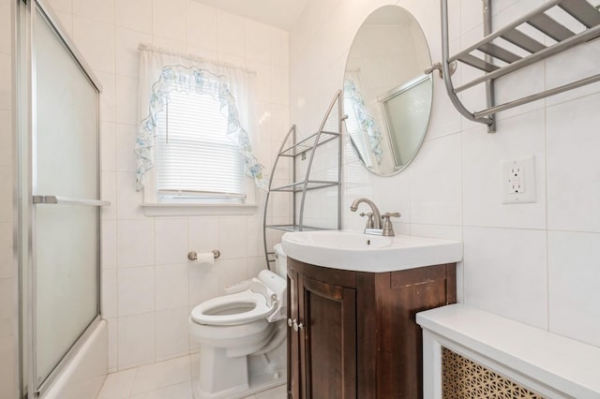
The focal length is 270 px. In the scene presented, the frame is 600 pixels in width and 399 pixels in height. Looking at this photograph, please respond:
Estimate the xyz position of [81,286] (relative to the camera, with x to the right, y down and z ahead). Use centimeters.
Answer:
(-118, 47, 147)

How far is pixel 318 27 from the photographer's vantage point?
6.09ft

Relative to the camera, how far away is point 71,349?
1322 mm

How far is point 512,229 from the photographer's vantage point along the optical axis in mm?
767

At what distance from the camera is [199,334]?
56.1 inches

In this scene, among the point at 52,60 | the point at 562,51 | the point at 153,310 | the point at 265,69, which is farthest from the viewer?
the point at 265,69

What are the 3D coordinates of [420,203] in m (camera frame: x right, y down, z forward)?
(0.48, 0.02, 1.07)

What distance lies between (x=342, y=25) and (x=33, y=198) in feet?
5.57

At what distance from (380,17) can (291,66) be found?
3.61ft

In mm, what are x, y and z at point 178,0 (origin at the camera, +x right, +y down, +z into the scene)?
(-862, -1415, 1933)

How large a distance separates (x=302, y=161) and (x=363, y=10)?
1.01 meters

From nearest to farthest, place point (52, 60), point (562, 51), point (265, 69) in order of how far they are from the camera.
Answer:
point (562, 51), point (52, 60), point (265, 69)

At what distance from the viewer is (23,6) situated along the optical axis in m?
1.00

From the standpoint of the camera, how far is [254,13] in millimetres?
2092

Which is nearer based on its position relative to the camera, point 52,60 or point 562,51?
point 562,51

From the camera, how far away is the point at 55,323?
3.92ft

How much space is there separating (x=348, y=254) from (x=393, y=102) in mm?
775

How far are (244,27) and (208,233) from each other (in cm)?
163

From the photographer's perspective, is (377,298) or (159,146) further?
(159,146)

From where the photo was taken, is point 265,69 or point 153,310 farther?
point 265,69

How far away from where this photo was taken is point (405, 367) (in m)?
0.81

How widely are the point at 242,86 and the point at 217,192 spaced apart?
0.83 metres

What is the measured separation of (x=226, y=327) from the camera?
4.65 feet
